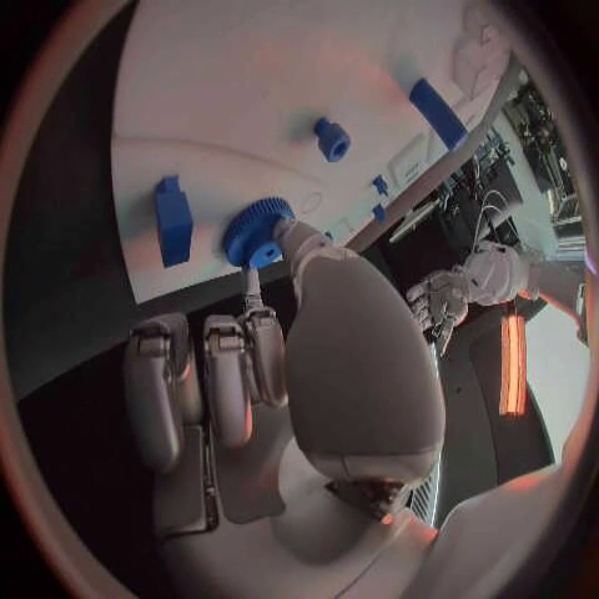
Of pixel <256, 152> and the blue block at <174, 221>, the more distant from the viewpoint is pixel <256, 152>.
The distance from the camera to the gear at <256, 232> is 4.7 in.
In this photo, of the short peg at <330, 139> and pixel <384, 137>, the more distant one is pixel <384, 137>.
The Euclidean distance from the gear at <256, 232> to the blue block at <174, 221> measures 2.9 in.
